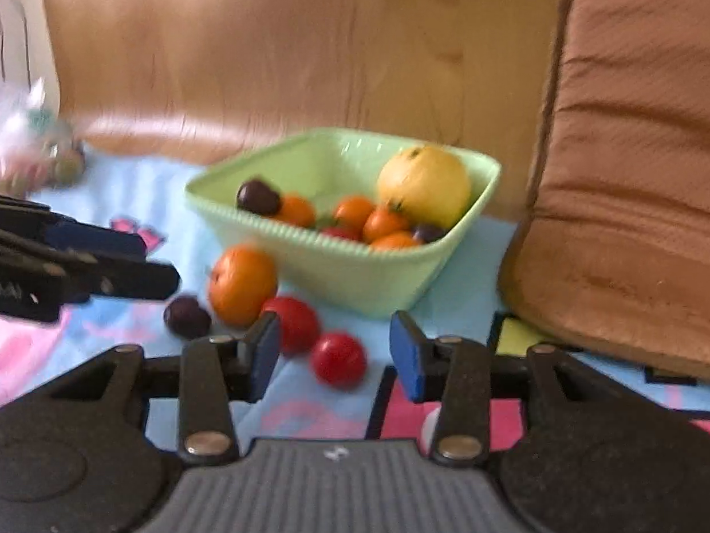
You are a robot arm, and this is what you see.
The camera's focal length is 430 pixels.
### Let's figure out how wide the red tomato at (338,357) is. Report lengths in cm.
Best guess: 2.5 centimetres.

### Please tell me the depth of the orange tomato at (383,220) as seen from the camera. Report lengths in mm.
It's about 260 millimetres away.

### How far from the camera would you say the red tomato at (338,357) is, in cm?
Somewhere near 17.4 centimetres.

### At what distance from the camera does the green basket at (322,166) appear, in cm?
36.3 centimetres, roughly.

